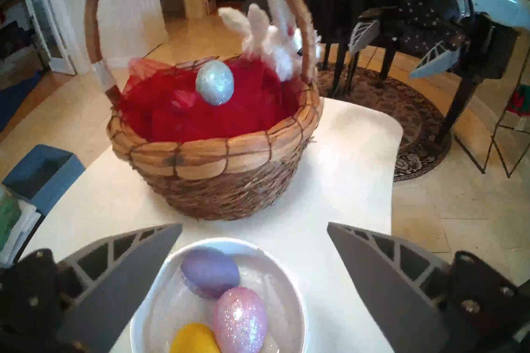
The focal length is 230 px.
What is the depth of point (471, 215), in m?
1.083
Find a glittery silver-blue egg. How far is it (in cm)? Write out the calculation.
Location: (215, 81)
Endpoints: (201, 67), (230, 98)
Size in pixels = sqrt((230 - 201)^2 + (98 - 67)^2) = 42 px
Real size: about 4.4 cm
Depth = focal length * real size / size in pixels = 230 * 4.4 / 42 = 24.1 cm
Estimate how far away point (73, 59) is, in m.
2.562
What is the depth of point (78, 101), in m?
2.136
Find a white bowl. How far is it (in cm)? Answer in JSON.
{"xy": [295, 304], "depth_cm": 17.2}
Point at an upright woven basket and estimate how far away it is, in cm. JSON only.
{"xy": [214, 158], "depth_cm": 17.9}
